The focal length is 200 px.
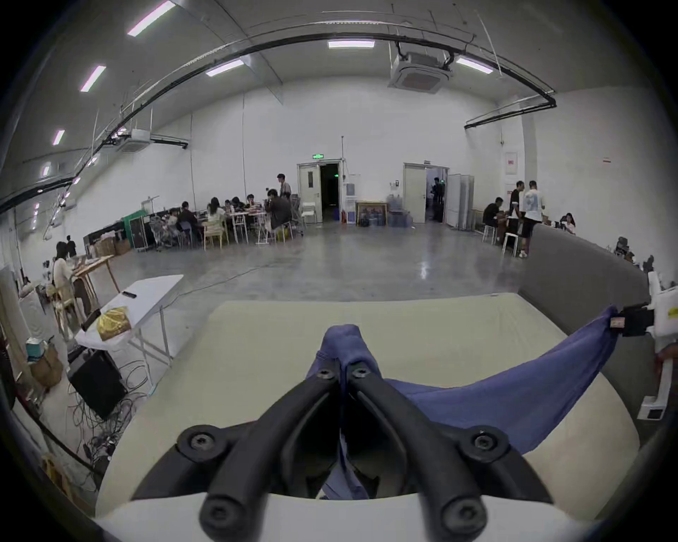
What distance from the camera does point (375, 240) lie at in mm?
4410

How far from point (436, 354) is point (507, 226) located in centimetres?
488.4

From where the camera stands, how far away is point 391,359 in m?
0.696

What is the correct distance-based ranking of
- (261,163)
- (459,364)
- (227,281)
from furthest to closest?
(261,163)
(227,281)
(459,364)

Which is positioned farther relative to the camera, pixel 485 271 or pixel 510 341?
pixel 485 271

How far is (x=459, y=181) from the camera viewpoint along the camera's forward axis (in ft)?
16.707

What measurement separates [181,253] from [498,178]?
1082.3 cm

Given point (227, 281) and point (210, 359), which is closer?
point (210, 359)

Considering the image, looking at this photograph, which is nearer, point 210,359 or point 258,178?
point 210,359

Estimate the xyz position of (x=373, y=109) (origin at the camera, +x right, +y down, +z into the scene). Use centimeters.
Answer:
(111.6, -533.4, 512.5)

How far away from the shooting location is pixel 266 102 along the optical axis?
16.417 ft

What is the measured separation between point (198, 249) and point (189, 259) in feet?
2.612

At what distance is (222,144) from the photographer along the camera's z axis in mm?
5556

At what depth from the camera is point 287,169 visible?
6.011 m

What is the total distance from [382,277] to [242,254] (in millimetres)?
2831

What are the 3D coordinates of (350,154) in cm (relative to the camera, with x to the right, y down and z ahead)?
(36.0, -379.5, 580.3)

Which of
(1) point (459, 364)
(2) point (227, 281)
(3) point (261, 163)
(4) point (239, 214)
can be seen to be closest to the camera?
(1) point (459, 364)

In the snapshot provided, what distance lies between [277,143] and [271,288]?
5.662 meters

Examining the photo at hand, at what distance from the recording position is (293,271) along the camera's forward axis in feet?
9.554

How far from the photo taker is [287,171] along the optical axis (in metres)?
6.037

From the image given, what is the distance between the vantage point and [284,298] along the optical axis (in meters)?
2.213

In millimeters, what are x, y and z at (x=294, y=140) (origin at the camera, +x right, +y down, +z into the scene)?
(-1471, -4318, 5626)

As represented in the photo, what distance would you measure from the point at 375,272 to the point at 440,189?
5.781m
